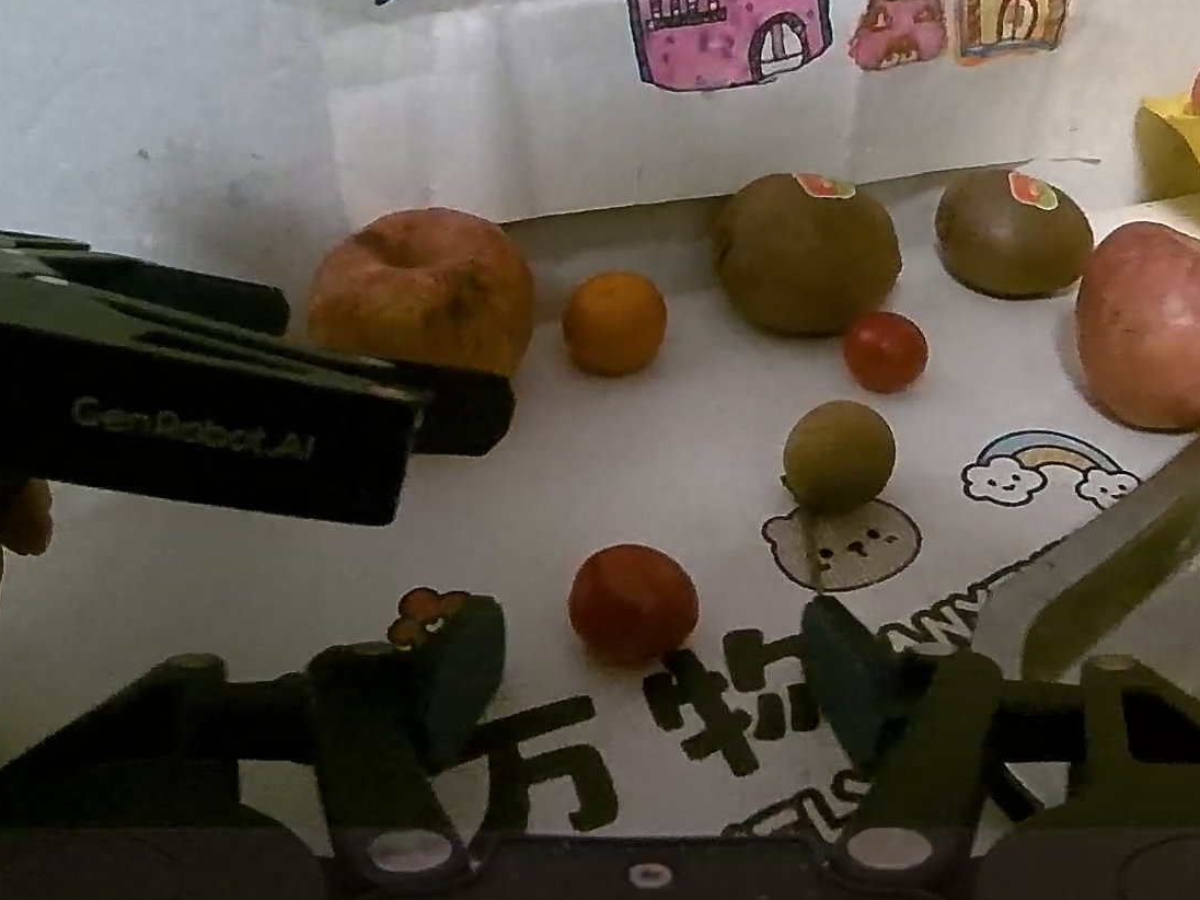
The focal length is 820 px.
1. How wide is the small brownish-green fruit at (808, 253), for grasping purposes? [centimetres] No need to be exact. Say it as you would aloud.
six centimetres
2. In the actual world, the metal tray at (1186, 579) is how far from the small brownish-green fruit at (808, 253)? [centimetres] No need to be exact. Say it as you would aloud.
fifteen centimetres
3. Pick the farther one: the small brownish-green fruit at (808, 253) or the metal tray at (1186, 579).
the small brownish-green fruit
